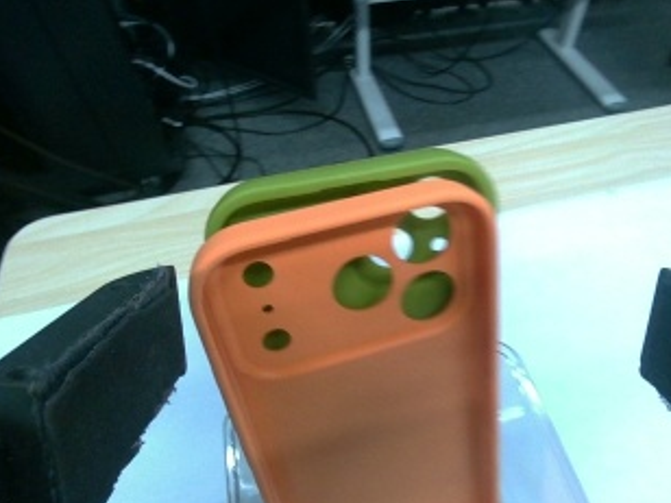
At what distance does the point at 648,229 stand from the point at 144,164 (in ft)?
4.138

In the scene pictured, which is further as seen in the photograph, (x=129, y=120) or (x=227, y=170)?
(x=227, y=170)

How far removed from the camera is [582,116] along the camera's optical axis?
1.485 metres

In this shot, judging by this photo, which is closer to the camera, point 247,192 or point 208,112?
point 247,192

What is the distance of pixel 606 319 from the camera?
246mm

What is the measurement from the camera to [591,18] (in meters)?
1.863

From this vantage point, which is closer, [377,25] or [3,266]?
[3,266]

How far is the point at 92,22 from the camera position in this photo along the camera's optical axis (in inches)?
40.04

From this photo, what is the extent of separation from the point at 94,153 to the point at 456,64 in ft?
4.046

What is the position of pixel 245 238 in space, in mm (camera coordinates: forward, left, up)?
(103, 19, 3)

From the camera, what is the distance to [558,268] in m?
0.269

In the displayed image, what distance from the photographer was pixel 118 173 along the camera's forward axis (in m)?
1.303

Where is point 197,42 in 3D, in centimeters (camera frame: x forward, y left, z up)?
(152.2, 43.3, 65.9)

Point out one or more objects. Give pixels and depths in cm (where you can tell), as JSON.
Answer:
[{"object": "green phone case", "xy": [345, 179], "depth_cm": 11.6}, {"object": "orange phone case", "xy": [364, 360]}]

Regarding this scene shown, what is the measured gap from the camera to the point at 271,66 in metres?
1.438

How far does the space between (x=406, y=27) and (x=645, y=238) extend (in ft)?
6.042

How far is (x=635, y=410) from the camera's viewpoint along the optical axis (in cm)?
21.4

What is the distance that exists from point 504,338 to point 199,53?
5.130ft
